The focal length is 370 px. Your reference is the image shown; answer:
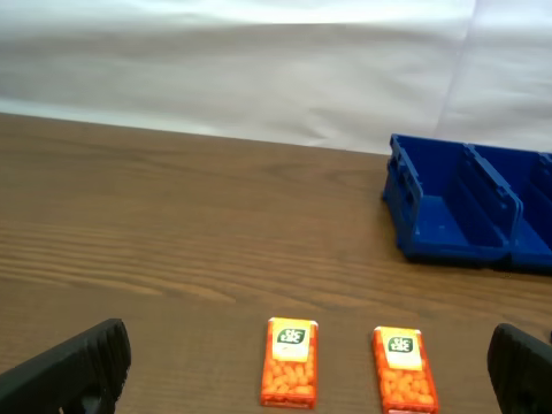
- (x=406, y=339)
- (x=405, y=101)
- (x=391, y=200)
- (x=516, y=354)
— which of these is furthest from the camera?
(x=405, y=101)

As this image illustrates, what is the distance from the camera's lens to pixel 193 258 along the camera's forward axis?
36.3 centimetres

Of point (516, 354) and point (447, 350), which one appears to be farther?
point (447, 350)

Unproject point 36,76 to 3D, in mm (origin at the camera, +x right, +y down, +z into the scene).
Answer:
(-367, -201, 595)

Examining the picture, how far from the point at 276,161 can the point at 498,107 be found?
0.346 meters

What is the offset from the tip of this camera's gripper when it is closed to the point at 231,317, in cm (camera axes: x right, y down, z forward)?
(-4.2, 5.4, 20.9)

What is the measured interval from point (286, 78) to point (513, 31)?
319 mm

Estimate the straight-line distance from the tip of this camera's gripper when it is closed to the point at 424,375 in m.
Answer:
0.207

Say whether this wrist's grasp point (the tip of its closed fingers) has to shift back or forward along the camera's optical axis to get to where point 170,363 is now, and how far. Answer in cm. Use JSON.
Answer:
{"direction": "forward", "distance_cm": 17.2}

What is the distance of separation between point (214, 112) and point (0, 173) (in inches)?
11.30

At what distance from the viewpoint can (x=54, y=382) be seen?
0.252 ft

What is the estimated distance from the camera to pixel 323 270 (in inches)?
14.14

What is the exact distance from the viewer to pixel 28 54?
57.9cm

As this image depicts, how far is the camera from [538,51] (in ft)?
1.621

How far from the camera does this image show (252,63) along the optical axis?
546 mm

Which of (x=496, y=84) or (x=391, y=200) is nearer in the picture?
(x=391, y=200)

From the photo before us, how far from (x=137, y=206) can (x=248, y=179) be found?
0.469ft

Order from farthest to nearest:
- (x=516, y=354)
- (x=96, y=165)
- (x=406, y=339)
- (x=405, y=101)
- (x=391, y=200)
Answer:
(x=405, y=101)
(x=96, y=165)
(x=391, y=200)
(x=406, y=339)
(x=516, y=354)

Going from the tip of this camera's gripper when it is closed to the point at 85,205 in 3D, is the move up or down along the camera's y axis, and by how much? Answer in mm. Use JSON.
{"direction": "up", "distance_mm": 38}

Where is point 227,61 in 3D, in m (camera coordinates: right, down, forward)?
(-0.070, -0.212, 0.549)

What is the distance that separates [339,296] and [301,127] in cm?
33.0

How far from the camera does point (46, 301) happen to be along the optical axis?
0.308 meters

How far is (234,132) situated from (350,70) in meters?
0.205

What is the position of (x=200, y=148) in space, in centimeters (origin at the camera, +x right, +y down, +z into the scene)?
(-11.2, -8.7, 56.8)

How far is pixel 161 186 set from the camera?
47.0 centimetres

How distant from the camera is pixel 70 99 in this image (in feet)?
1.995

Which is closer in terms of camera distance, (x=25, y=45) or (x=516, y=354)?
(x=516, y=354)
